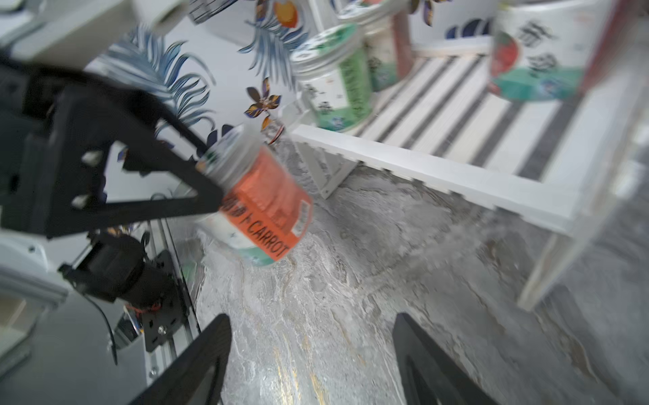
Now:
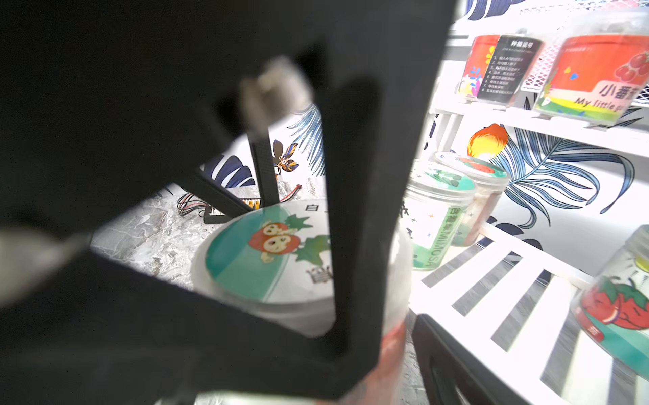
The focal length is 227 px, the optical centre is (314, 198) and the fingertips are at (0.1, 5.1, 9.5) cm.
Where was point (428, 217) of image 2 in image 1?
[330, 84]
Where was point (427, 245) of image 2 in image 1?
[344, 105]
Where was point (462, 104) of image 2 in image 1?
out of view
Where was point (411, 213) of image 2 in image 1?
[318, 89]
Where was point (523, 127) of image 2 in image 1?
out of view
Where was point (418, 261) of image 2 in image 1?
[348, 121]
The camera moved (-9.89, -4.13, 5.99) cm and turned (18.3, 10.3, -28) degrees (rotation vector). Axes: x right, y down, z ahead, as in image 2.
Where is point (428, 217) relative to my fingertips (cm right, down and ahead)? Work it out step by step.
Same point in image 1: (330, 84)
Lens distortion: small
With the camera's turn undone = (330, 84) rotated by (-18.3, -10.3, 28) degrees = (321, 172)
Parallax in x = 321 - 428 = -107 px
Pixels from centre = 321 - 314 = 7 px
Depth = (focal length × move right - pixels from centre × move ahead) / parallax = (227 × (-9.89) - 7 × 5.99) / (-107) = (-2245.03 - 41.93) / (-107) = -2286.96 / (-107) = 21.4 cm
Right of the camera = (x - centre x) × depth / focal length = (428 - 314) × 21.4 / 227 = 10.7 cm
Down from the camera = (y - centre y) × depth / focal length = (217 - 198) × 21.4 / 227 = 1.8 cm
Offset = (right, down, depth) - fingertips = (10.7, 1.8, 21.4) - (0.1, 5.1, 9.5) = (10.6, -3.3, 11.9) cm
Would closing now pinch that exact spot? no
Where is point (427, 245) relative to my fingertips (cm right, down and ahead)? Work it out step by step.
Same point in image 1: (344, 105)
Lens distortion: small
With the camera's turn undone = (344, 105) rotated by (-18.3, -10.3, 28) degrees = (324, 194)
Parallax in x = 324 - 427 = -103 px
Pixels from centre = 324 - 314 = 10 px
Depth = (focal length × move right - pixels from centre × move ahead) / parallax = (227 × (-9.89) - 10 × 5.99) / (-103) = (-2245.03 - 59.9) / (-103) = -2304.93 / (-103) = 22.4 cm
Right of the camera ≈ 11.2 cm
Down from the camera ≈ 4.3 cm
Offset = (right, down, depth) - fingertips = (11.2, 4.3, 22.4) - (0.1, 5.1, 9.5) = (11.1, -0.8, 12.9) cm
Would closing now pinch that exact spot? no
